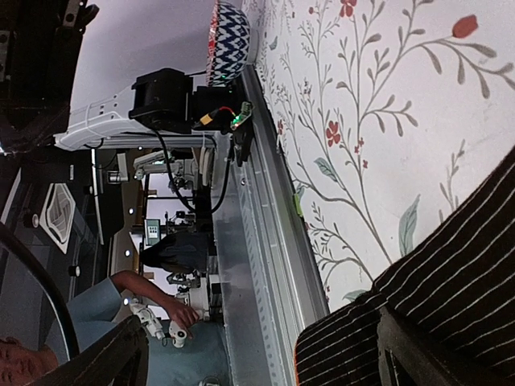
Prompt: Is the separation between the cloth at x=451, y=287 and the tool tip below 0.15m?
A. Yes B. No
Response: A

